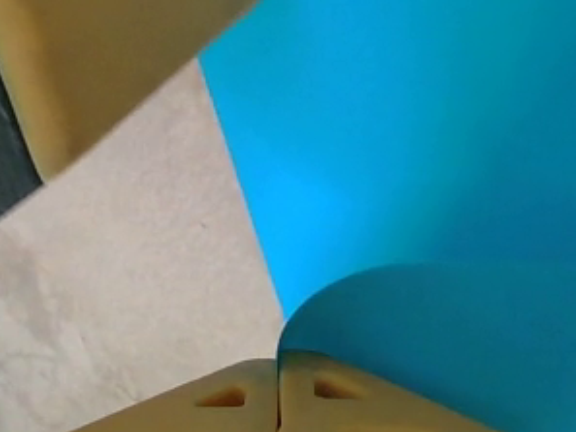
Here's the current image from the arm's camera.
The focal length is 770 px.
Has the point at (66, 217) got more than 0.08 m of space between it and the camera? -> yes
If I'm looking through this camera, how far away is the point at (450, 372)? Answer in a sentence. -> The photo places the point at (450, 372) at a depth of 0.088 m.
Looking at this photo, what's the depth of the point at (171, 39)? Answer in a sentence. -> The point at (171, 39) lies at roughly 0.088 m from the camera.
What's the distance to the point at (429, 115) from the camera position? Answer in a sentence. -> The depth at the point at (429, 115) is 0.096 m.
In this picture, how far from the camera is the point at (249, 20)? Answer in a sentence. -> The depth at the point at (249, 20) is 0.112 m.
